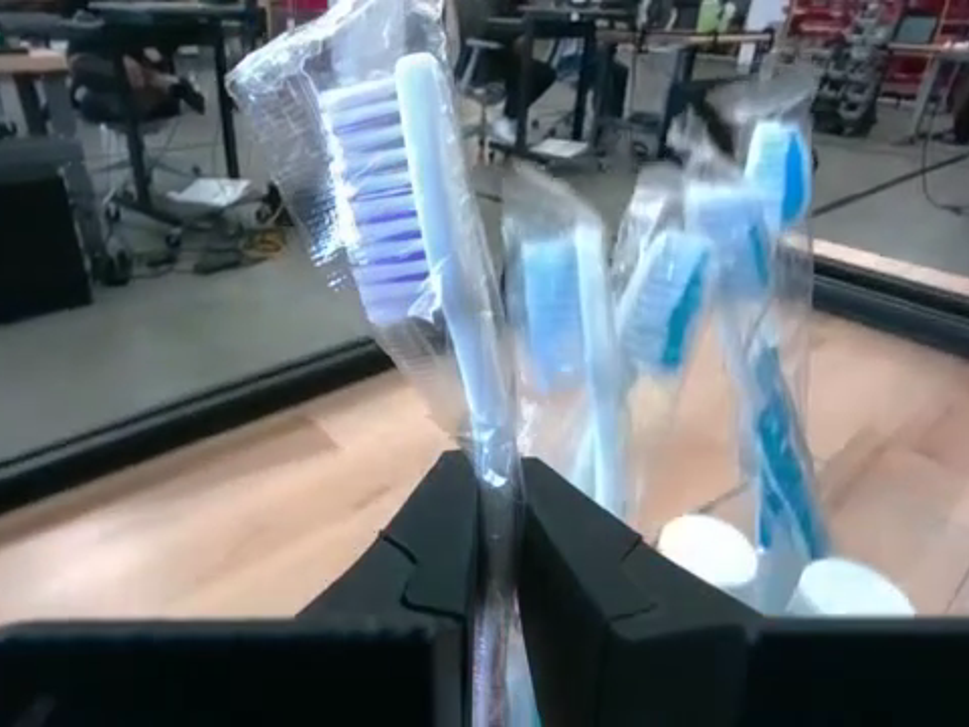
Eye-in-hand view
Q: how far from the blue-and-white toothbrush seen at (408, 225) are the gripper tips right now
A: 44 millimetres.
